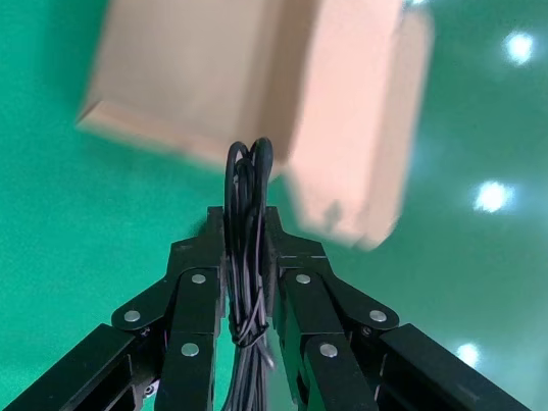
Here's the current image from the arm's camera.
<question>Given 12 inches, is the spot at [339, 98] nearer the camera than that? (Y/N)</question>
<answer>N</answer>
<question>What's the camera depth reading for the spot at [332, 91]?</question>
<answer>about 19.3 inches</answer>
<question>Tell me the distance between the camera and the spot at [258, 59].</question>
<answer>about 18.0 inches</answer>
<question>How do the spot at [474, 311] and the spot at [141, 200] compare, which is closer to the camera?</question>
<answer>the spot at [141, 200]</answer>
